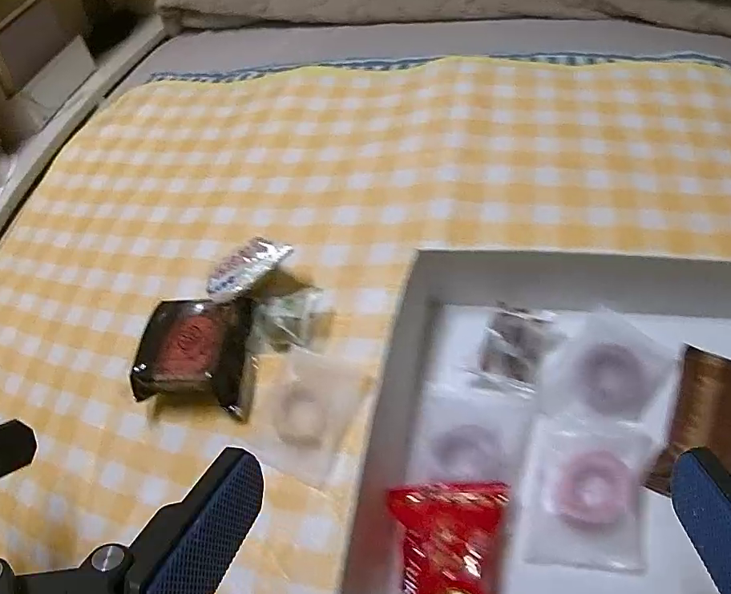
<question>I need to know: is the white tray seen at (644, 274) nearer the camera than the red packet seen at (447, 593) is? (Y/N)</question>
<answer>N</answer>
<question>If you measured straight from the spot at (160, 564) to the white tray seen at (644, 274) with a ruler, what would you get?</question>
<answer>10.6 inches</answer>
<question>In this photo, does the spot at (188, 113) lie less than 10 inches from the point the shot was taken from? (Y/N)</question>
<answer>N</answer>
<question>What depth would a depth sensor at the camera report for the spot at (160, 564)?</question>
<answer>2.7 inches</answer>
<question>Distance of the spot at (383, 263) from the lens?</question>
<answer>13.6 inches</answer>
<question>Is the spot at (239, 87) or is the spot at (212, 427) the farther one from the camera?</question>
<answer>the spot at (239, 87)</answer>
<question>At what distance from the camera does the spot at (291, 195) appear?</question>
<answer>16.3 inches</answer>
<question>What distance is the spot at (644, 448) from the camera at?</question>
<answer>8.5 inches</answer>
